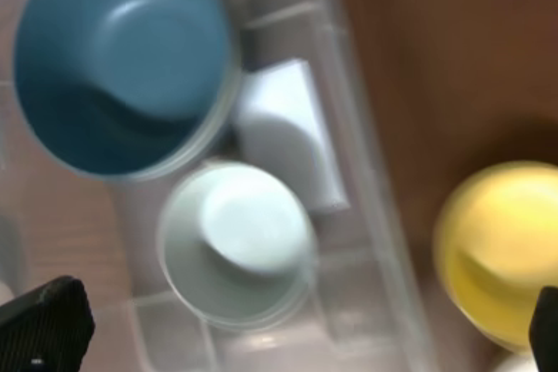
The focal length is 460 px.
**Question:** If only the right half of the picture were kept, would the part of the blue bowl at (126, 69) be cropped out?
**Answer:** Yes.

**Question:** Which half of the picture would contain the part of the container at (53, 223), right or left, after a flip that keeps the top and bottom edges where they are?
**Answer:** Right.

